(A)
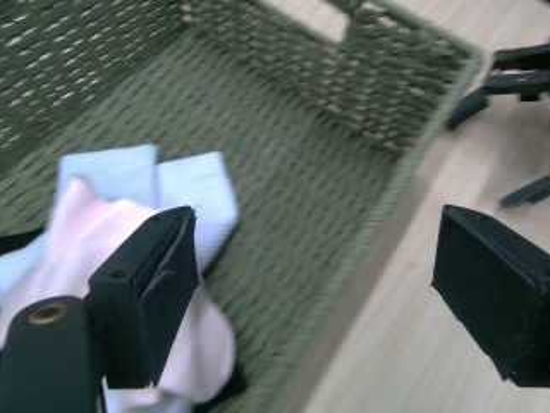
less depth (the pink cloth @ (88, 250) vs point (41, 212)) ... The pink cloth @ (88, 250).
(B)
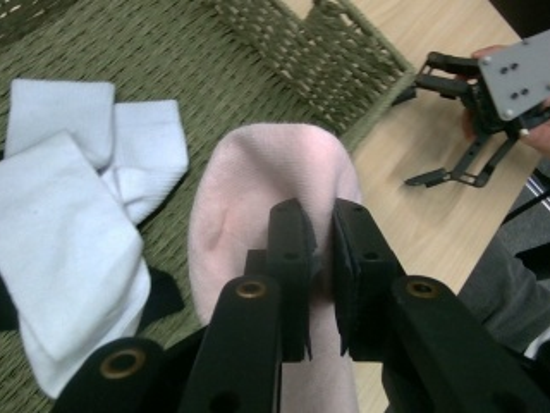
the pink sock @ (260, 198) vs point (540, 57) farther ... Point (540, 57).
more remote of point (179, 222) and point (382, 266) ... Point (179, 222).
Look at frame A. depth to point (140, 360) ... 7 cm.
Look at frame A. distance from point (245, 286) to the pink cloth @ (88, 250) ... 10 cm.
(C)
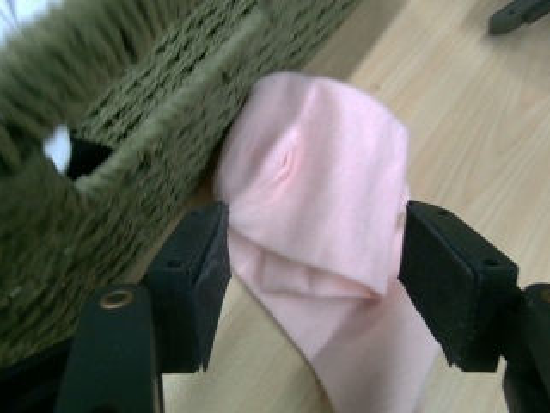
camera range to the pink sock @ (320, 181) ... 17 cm.
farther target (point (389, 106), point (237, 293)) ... Point (389, 106).
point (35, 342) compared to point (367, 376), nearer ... Point (35, 342).
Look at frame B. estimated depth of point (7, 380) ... 24 cm.
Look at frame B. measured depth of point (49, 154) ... 25 cm.
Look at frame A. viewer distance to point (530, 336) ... 7 cm.
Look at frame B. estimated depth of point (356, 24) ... 26 cm.
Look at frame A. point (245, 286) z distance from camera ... 25 cm.
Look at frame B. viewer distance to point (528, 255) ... 63 cm.
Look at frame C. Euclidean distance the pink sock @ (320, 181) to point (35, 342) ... 13 cm.
